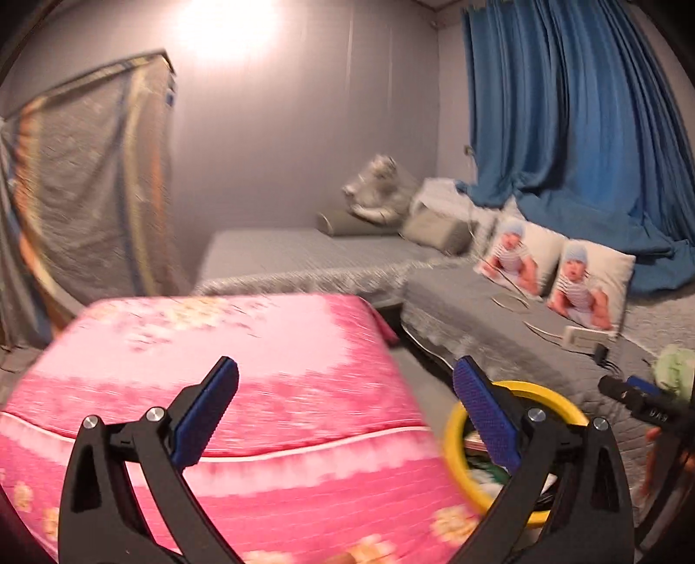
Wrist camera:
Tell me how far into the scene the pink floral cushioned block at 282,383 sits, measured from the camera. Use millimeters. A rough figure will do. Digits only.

336

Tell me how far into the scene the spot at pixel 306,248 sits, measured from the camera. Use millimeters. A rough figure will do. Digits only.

1459

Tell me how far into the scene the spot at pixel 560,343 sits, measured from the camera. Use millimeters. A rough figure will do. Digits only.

634

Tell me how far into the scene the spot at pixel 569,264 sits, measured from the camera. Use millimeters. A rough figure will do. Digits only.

896

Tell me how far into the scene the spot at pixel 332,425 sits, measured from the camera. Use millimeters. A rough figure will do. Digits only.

274

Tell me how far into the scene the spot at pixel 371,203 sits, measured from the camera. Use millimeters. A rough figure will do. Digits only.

1906

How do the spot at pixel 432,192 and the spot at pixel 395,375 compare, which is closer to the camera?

spot at pixel 395,375

